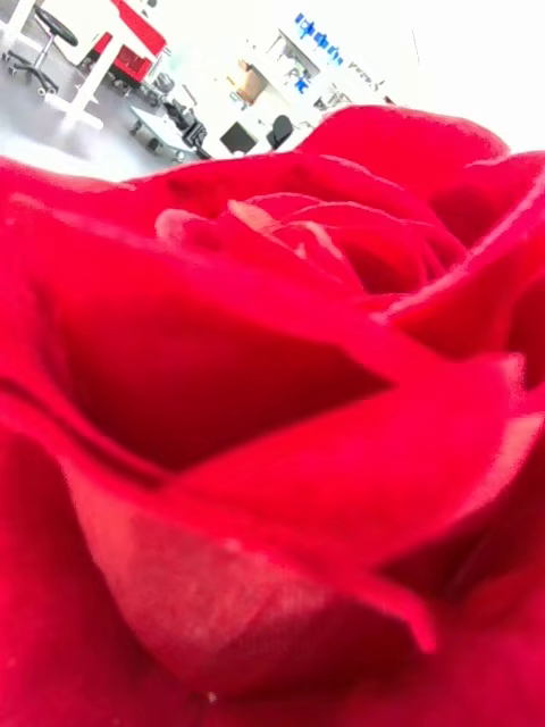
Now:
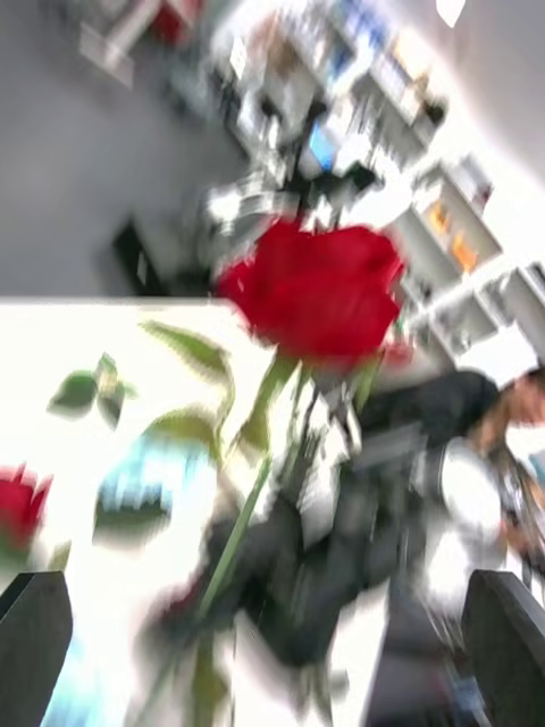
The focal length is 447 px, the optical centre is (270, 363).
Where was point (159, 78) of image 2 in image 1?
[129, 116]
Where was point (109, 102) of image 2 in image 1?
[81, 145]
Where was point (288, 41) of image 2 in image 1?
[251, 64]
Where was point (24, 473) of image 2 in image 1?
out of view
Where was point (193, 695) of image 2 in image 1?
out of view
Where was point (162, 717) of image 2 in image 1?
out of view
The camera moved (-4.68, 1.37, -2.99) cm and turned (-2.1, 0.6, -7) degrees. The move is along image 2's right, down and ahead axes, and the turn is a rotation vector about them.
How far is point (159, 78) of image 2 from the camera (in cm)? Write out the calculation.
Match in image 1: (129, 116)
Lens distortion: small
Without the rotation = (129, 116) rotated by (2.1, -0.6, 7) degrees = (154, 77)
Shift in x = 154 - 159 = -5 px, too small to triangulate
Depth by eye ~ 459.5 cm
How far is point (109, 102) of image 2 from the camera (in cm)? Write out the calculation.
Match in image 1: (81, 145)
Lens distortion: small
Without the rotation = (81, 145) rotated by (2.1, -0.6, 7) degrees = (101, 101)
Shift in x = 101 - 109 = -8 px, too small to triangulate
Depth by eye ~ 326.1 cm
